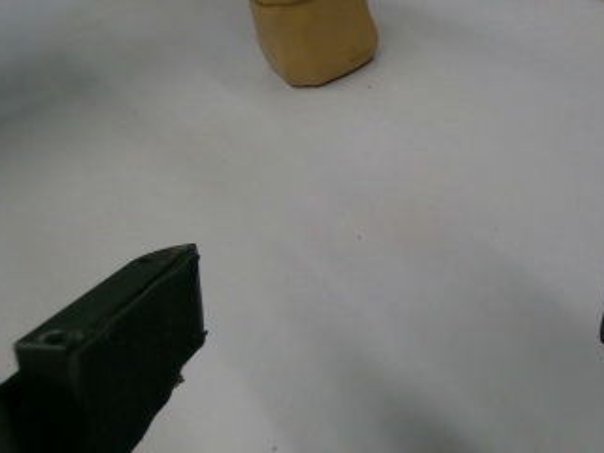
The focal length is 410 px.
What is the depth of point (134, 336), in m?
0.06
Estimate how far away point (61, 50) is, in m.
0.38
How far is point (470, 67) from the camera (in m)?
0.28
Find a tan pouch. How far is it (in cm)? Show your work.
Position in the image: (318, 33)
Edge pixels: (259, 43), (376, 43)
Span in pixels = 376 - 259 = 117 px
True span: about 8.0 cm
Depth = focal length * true span / span in pixels = 410 * 8.0 / 117 = 28.0 cm
